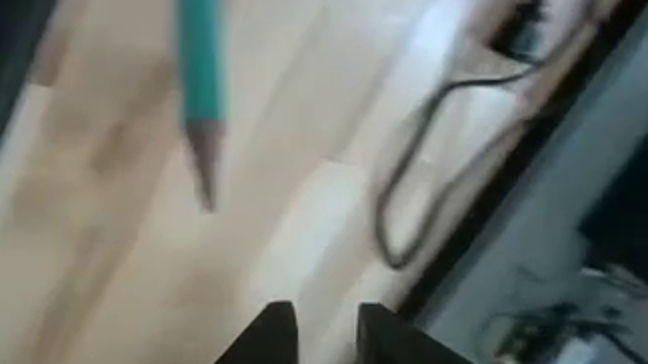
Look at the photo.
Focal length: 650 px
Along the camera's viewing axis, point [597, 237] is 2909 mm out.
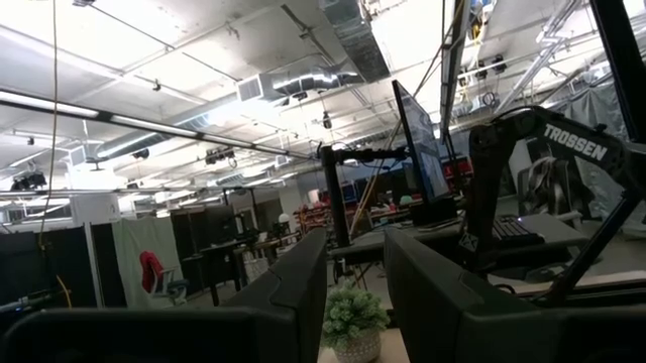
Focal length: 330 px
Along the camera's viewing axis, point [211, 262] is 4241 mm out.
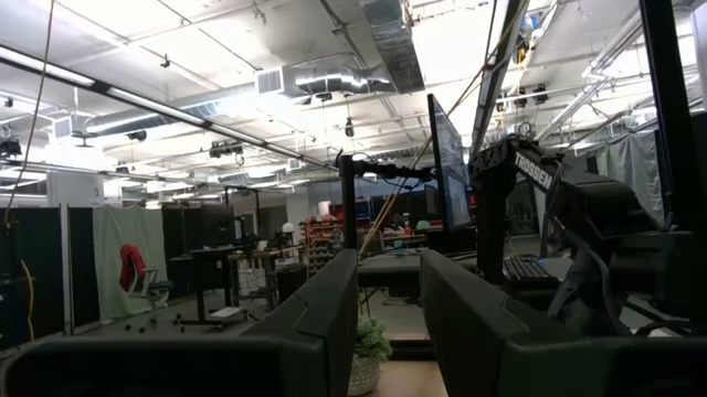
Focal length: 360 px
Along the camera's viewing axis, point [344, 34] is 3318 mm out.
